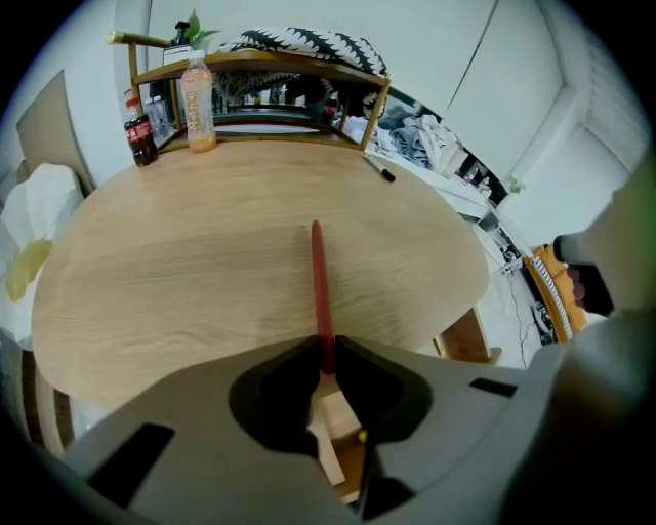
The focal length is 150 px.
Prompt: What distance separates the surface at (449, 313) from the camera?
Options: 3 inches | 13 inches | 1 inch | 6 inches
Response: 6 inches

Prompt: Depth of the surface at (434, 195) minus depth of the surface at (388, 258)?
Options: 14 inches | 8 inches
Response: 8 inches

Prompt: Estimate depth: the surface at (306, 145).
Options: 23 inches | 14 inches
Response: 14 inches

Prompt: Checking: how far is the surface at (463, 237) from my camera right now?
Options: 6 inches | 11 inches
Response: 11 inches

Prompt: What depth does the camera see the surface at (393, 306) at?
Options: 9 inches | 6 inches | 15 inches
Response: 6 inches

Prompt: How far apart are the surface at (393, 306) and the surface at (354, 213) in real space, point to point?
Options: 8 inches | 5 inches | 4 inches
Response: 5 inches

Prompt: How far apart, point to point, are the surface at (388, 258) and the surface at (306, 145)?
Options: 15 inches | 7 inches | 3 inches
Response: 15 inches

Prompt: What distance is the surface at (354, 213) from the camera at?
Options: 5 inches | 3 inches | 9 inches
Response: 9 inches

